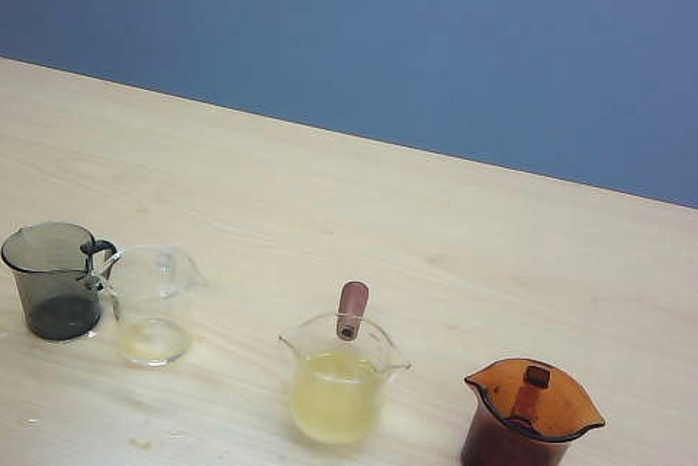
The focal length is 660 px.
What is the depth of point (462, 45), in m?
0.633
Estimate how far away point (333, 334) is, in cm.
42.2
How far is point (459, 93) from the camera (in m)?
0.660
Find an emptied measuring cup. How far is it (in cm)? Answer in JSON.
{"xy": [533, 408], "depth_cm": 38.1}
